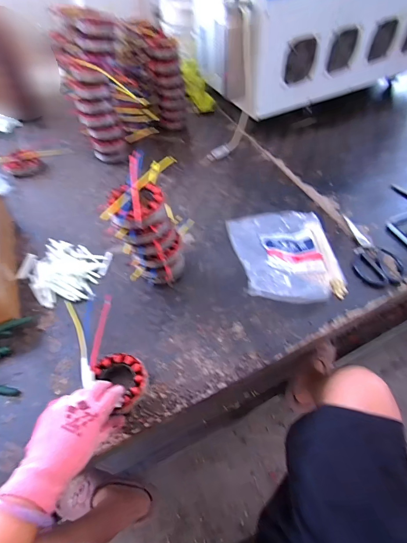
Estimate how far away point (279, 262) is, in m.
0.592
